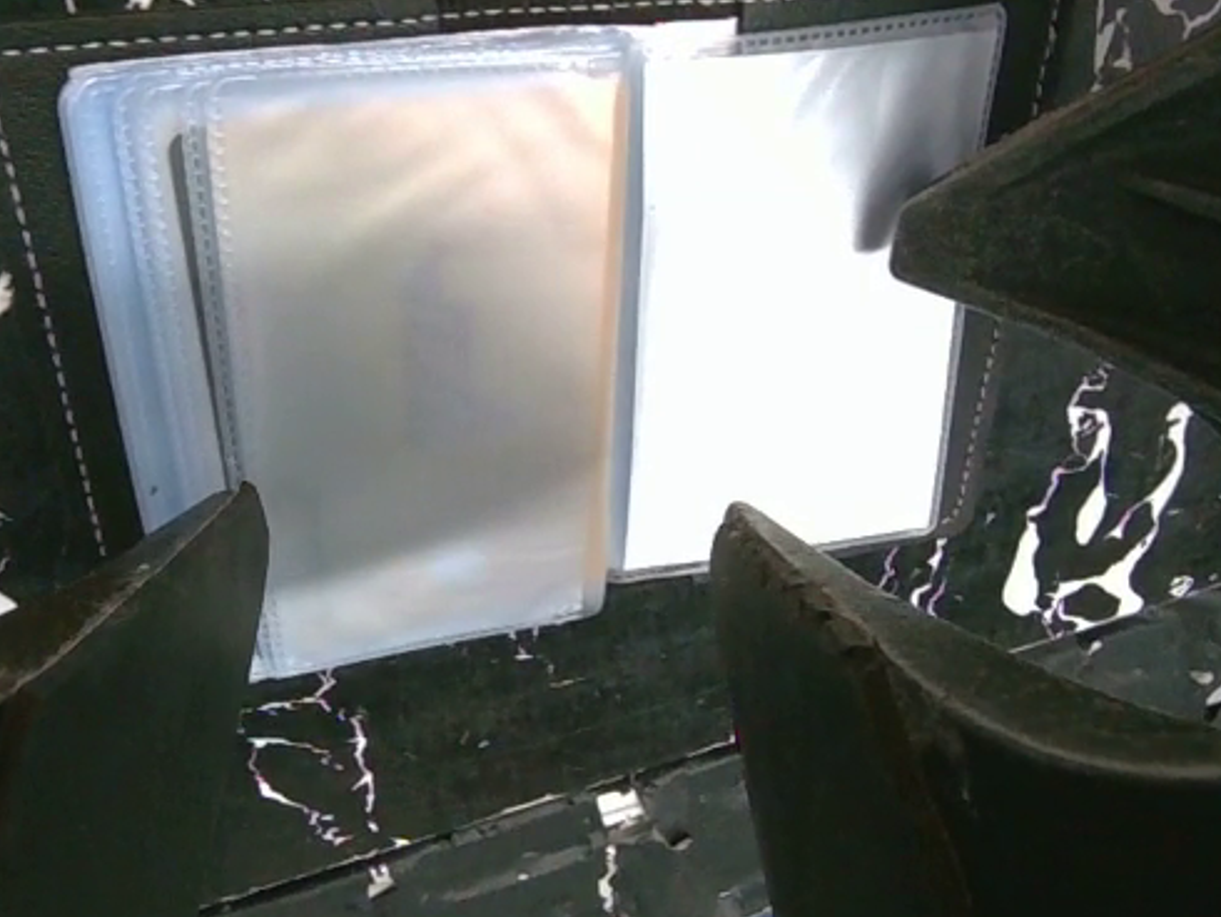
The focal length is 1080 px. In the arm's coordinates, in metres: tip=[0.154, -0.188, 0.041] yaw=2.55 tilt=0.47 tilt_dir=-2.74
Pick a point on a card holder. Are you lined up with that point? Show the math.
Card holder: pixel (459, 275)
Spot straight below the gripper: (443, 437)
Error right in the image ≈ 0.002 m
Error up in the image ≈ 0.027 m
Image right, in the arm's axes = (cos(yaw), sin(yaw)) = (cos(2.55), sin(2.55)) = (-0.830, 0.558)
Image up, in the arm's axes = (-sin(yaw), cos(yaw)) = (-0.558, -0.830)
Move = error right * image right + error up * image up = 0.002 * (-0.830, 0.558) + 0.027 * (-0.558, -0.830) = (-0.017, -0.021) m
Target = tip + move = (0.154, -0.188) + (-0.017, -0.021) = (0.137, -0.209) m
Distance to move = sqrt((-0.017)^2 + (-0.021)^2) = 0.027 m
Lined up (within 0.02 m)? 0.027 >= 0.02, so no
